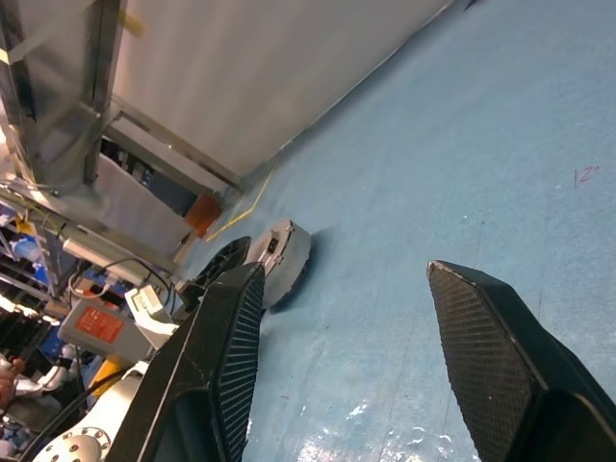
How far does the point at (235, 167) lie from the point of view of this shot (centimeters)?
~94.8 cm
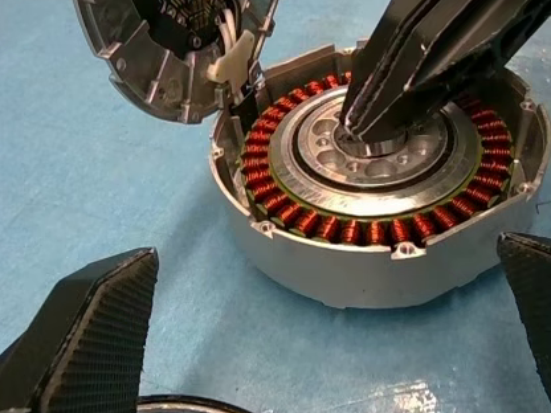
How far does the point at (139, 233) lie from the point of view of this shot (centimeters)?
~17.7 cm
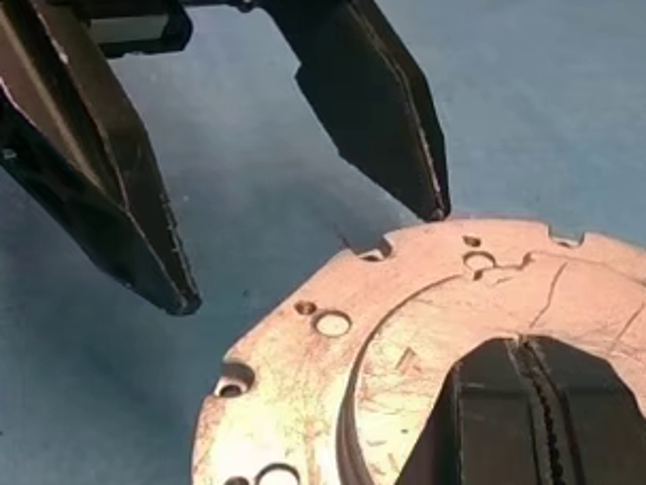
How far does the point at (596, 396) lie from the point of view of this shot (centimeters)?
~7.6 cm
